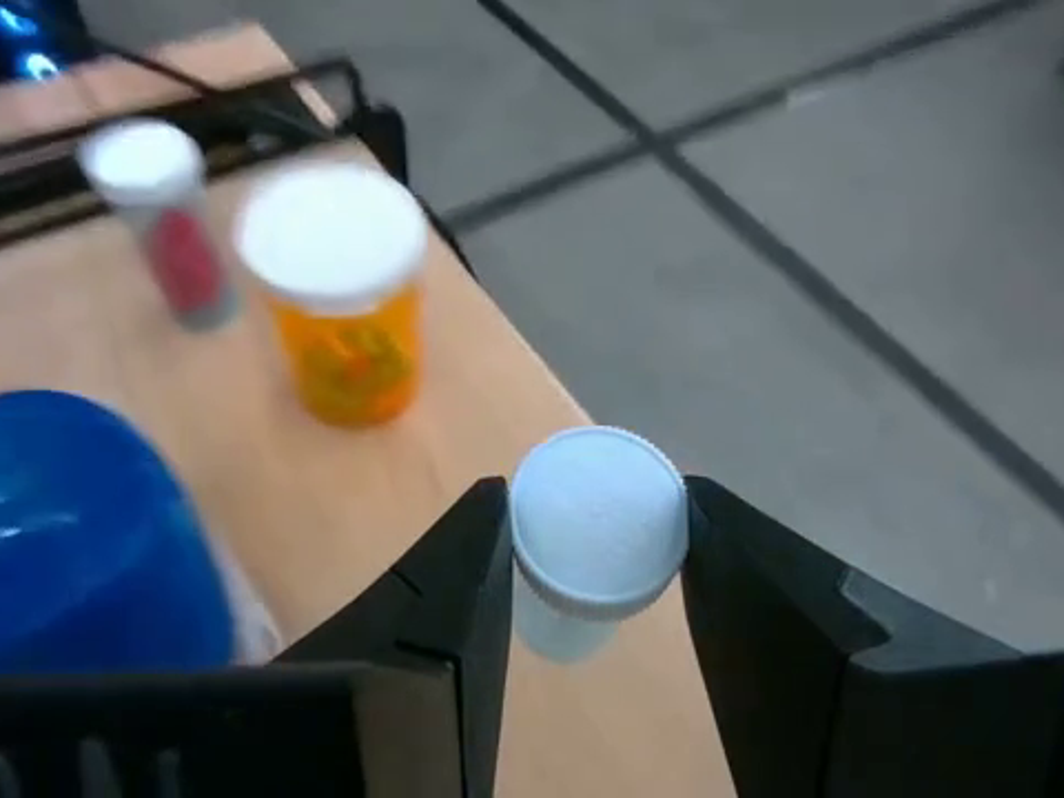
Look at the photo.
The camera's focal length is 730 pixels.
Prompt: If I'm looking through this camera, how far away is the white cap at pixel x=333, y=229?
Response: About 17.8 cm

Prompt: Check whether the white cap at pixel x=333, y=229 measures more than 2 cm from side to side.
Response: Yes

